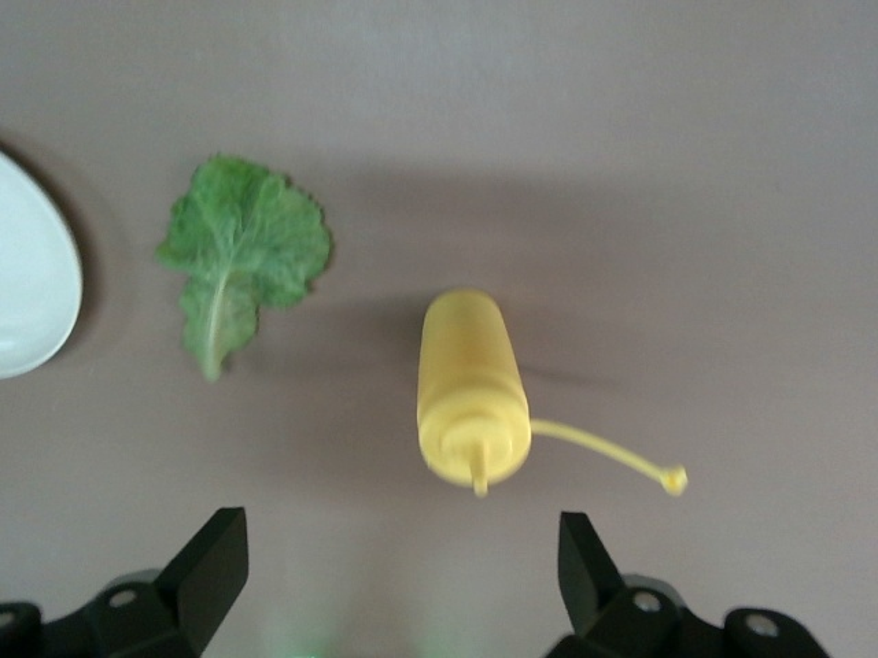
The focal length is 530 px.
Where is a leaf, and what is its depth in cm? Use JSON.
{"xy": [248, 236], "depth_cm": 39.5}
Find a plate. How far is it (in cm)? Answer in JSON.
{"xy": [41, 273], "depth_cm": 41.3}
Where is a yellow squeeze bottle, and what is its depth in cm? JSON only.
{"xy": [476, 425], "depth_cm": 27.9}
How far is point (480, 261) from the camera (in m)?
0.42
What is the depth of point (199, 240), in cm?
40.1
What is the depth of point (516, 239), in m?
0.41
